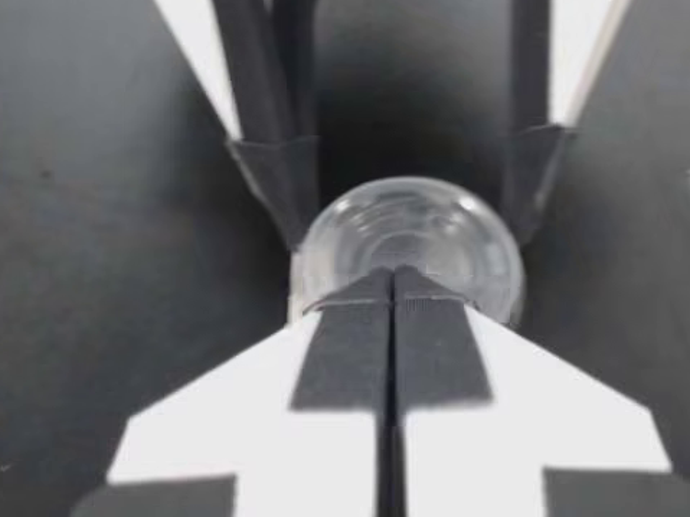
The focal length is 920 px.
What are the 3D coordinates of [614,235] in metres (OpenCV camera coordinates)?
(0.064, -0.005, 0.216)

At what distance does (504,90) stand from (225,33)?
0.303 feet

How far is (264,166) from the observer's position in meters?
0.180

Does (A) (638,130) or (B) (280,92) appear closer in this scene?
(B) (280,92)

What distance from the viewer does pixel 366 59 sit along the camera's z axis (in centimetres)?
24.2

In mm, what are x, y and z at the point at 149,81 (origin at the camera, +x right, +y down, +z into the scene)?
(-50, -46, 239)

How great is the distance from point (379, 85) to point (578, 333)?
83 mm

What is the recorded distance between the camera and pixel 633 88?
0.237m

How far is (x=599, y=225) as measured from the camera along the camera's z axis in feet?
0.712

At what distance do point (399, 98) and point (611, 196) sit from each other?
0.194ft

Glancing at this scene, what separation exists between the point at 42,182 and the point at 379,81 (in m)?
0.087

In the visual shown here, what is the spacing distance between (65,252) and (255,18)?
3.12 inches

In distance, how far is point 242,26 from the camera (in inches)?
6.65

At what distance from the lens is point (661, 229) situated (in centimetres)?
21.6

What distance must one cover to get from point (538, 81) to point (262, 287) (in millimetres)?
80

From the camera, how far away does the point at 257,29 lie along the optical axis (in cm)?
17.0

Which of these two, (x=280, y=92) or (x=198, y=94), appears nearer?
(x=280, y=92)

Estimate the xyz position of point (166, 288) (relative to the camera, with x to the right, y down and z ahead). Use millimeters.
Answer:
(-40, 7, 211)

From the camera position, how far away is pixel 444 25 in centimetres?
24.7

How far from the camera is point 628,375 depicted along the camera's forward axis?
0.198 metres

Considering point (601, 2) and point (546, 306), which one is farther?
point (546, 306)
